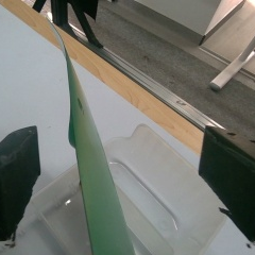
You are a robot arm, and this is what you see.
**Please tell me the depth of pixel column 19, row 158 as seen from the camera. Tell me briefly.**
Looking through the camera, pixel column 19, row 158 is about 7.3 cm away.

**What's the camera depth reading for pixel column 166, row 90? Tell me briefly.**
In camera coordinates, pixel column 166, row 90 has a depth of 134.7 cm.

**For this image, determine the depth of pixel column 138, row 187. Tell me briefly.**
The distance from the camera to pixel column 138, row 187 is 31.7 cm.

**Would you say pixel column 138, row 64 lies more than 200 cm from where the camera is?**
nope

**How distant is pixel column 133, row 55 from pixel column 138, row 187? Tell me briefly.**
The estimated distance from pixel column 133, row 55 to pixel column 138, row 187 is 127.2 cm.

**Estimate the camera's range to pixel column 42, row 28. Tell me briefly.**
From the viewpoint of this photo, pixel column 42, row 28 is 49.2 cm away.

